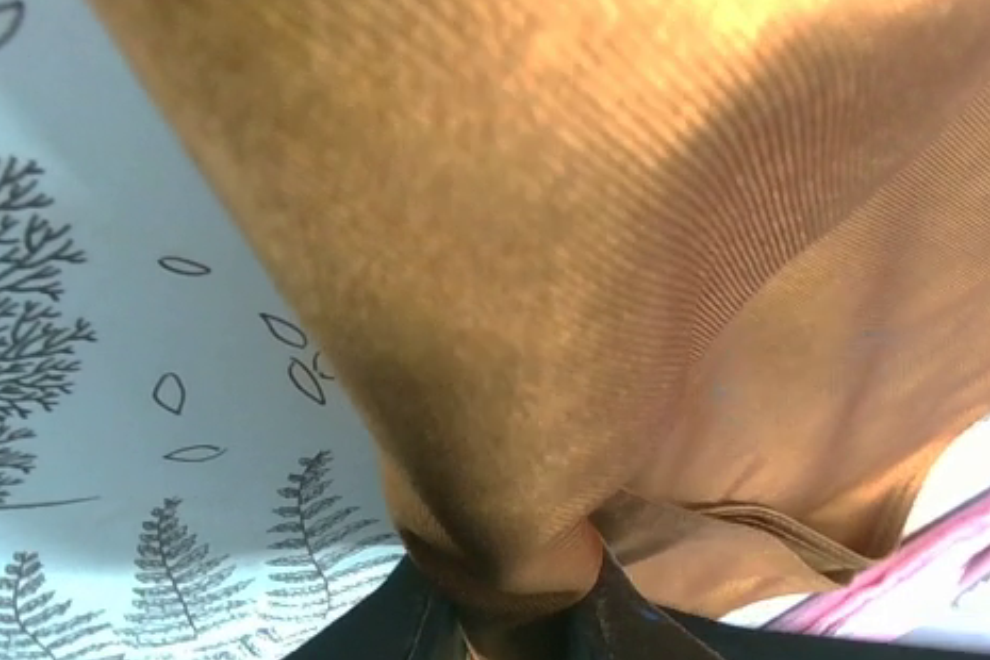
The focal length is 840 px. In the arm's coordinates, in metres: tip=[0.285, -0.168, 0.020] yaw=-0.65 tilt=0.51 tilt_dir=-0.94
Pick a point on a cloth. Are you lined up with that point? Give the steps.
Cloth: at (663, 228)
Going straight down, the gripper lands at: (500, 515)
Gap right in the image ≈ 0.013 m
Gap up in the image ≈ 0.077 m
Image right, in the arm's axes = (cos(yaw), sin(yaw)) = (cos(-0.65), sin(-0.65)) = (0.796, -0.605)
Image up, in the arm's axes = (-sin(yaw), cos(yaw)) = (0.605, 0.796)
Move = gap right × image right + gap up × image up = 0.013 × (0.796, -0.605) + 0.077 × (0.605, 0.796) = (0.057, 0.053) m
New position = tip + move = (0.285, -0.168) + (0.057, 0.053) = (0.342, -0.115) m
Length of the move = √(0.057² + 0.053²) = 0.078 m
Lined up (within 0.02 m)? 0.078 ≥ 0.02, so no
